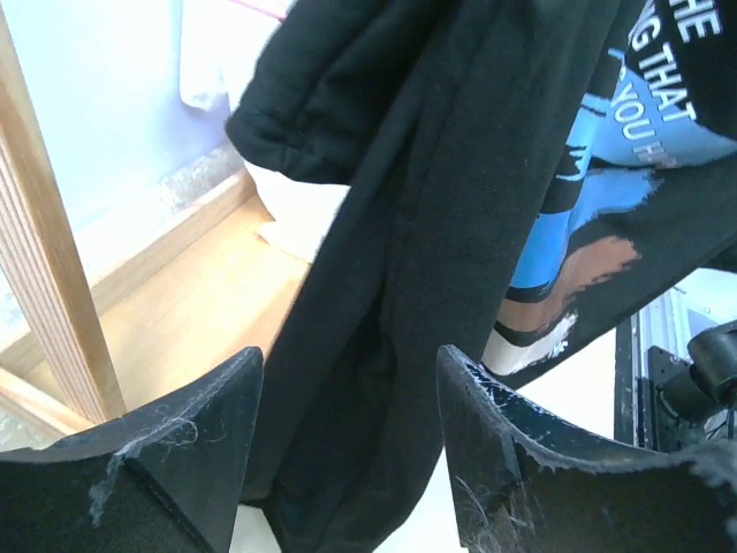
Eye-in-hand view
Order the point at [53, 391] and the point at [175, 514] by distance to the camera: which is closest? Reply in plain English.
Between the point at [53, 391] and the point at [175, 514], the lens is nearest to the point at [175, 514].
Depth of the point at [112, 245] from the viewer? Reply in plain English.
From the lens, the point at [112, 245] is about 54.2 centimetres away.
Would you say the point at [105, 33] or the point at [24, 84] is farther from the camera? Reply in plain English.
Between the point at [105, 33] and the point at [24, 84], the greater distance from the camera belongs to the point at [105, 33].
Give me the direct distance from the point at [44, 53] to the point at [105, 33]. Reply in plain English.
The distance of the point at [44, 53] from the point at [105, 33] is about 7.0 centimetres.
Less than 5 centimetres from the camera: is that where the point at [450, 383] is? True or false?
False.
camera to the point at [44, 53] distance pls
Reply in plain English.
The camera sees the point at [44, 53] at a depth of 42.1 centimetres.
